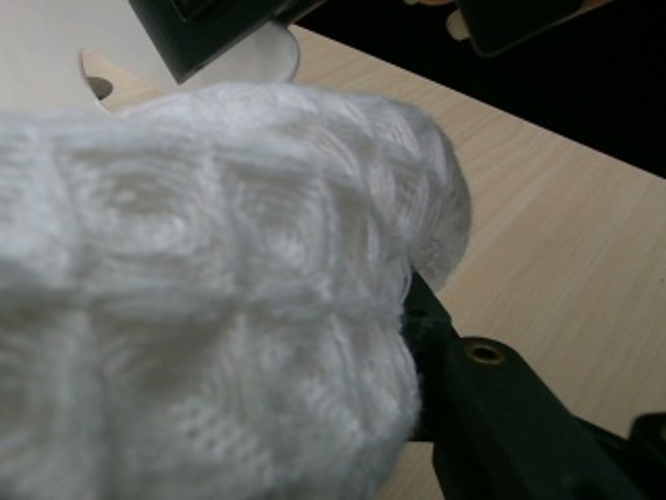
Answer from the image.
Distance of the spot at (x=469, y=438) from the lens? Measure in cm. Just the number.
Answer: 6.8
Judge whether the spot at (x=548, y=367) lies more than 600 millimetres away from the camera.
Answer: No.
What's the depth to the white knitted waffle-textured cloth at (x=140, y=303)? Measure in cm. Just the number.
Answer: 4.9
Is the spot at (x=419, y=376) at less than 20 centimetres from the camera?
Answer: Yes.
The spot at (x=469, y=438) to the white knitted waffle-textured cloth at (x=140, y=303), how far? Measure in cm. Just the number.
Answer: 5.0
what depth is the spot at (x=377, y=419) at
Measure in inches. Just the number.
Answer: 2.6
